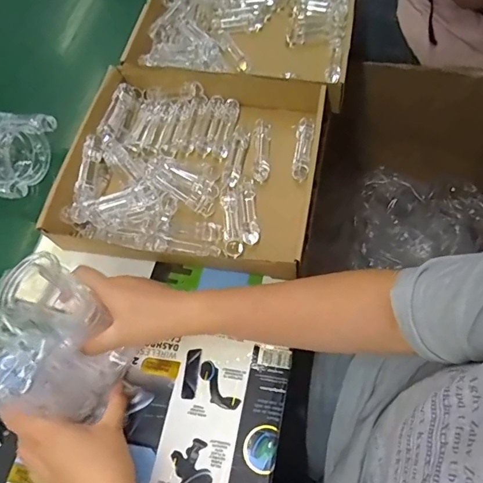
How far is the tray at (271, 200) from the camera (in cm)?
56.1
